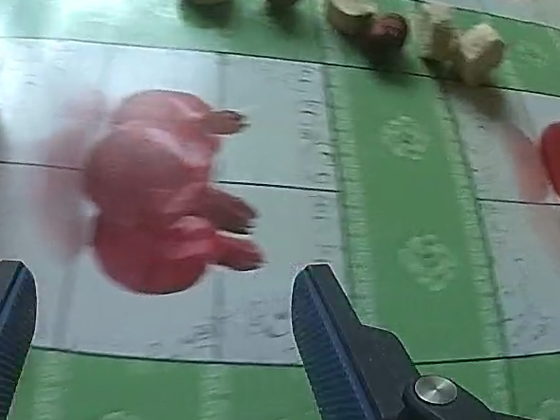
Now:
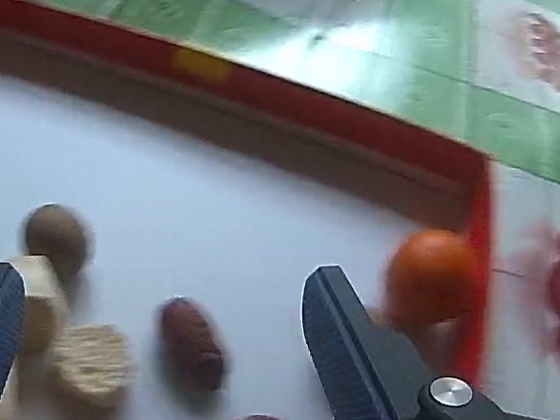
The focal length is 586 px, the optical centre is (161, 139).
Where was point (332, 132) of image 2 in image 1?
out of view
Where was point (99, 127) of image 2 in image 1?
out of view
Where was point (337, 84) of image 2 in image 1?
out of view
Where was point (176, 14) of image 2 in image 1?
out of view
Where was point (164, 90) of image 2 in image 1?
out of view
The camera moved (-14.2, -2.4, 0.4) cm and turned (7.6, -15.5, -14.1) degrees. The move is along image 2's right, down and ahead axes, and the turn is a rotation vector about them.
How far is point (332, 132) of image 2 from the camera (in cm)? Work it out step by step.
Match in image 1: out of view, so can't triangulate
Depth ≈ 24.9 cm
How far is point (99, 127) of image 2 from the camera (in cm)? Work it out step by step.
Match in image 1: out of view, so can't triangulate
Depth ≈ 25.5 cm
